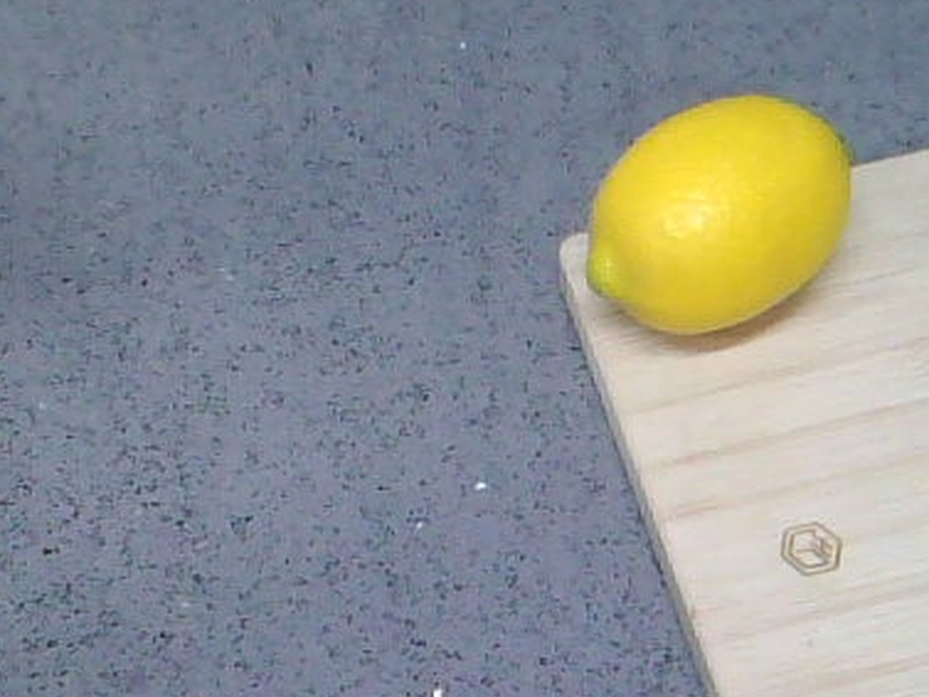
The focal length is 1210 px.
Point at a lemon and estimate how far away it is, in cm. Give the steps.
Position in the image: (718, 217)
Edge pixels: (592, 214), (846, 214)
Size in pixels = 846 - 592 = 254 px
Physical size ≈ 7.6 cm
Distance = focal length · physical size / size in pixels = 1210 · 7.6 / 254 = 36.2 cm
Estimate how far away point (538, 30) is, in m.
0.515
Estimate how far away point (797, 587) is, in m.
0.348
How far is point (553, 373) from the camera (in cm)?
42.2
